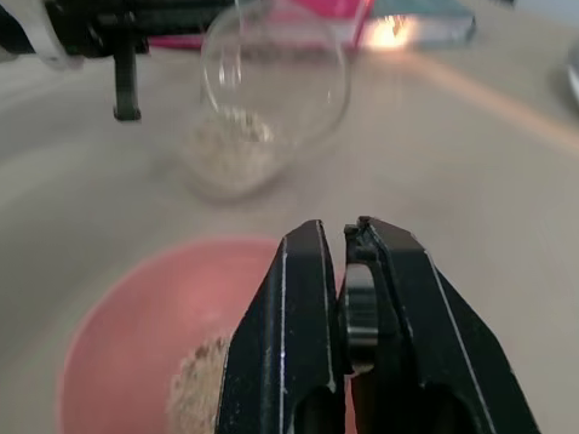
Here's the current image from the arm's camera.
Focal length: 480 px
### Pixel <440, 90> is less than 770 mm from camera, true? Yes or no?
yes

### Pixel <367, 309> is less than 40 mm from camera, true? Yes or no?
no

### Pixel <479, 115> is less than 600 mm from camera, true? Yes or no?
yes

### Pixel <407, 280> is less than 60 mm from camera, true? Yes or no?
no

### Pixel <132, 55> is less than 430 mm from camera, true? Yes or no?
yes

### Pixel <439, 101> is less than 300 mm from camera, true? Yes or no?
no

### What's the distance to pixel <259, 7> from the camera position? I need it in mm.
257 mm

